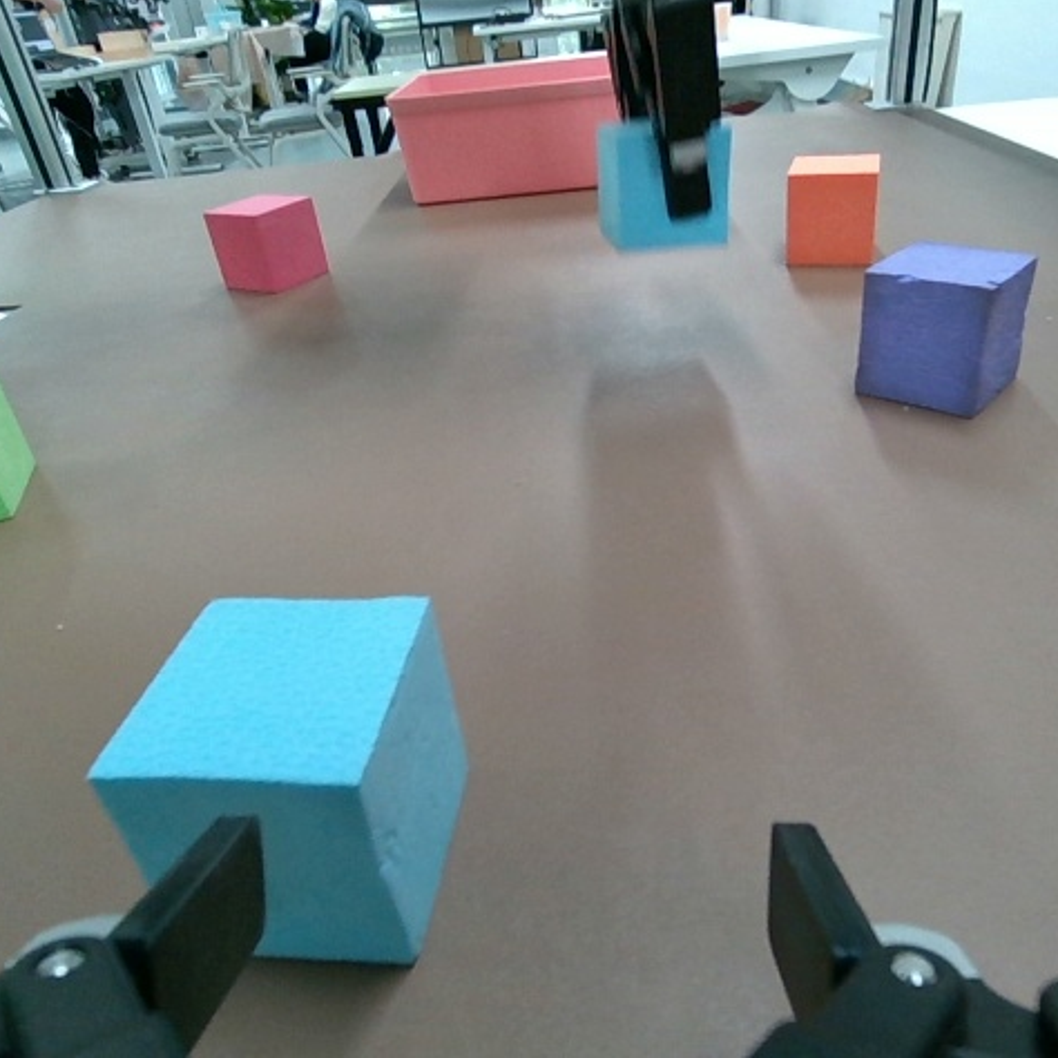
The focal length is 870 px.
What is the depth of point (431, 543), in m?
0.354
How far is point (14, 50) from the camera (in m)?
1.118
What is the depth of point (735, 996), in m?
0.189
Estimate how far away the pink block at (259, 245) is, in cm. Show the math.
True size ≈ 8.1 cm
Edges: (218, 256), (320, 231)
Size in the image = √((320 - 218)² + (256 - 231)²) = 105 px
Distance = focal length × true size / size in the image = 870 × 8.1 / 105 = 67.1 cm
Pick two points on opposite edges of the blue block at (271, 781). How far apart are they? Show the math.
True size ≈ 9.0 cm
Edges: (92, 781), (463, 781)
Size in the image = 463 - 92 = 371 px
